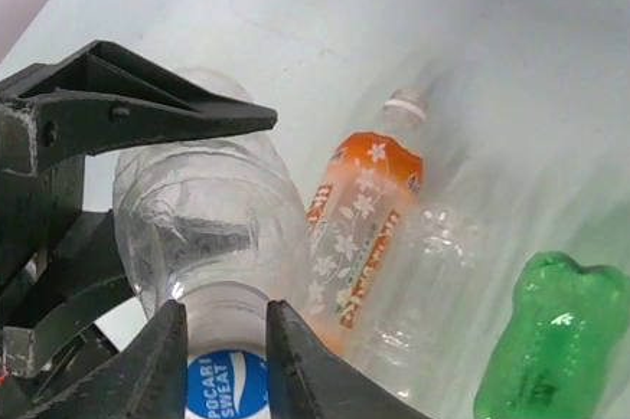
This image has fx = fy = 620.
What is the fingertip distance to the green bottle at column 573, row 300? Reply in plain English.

Straight-line range from the fingertips to the green bottle at column 573, row 300: 26.2 centimetres.

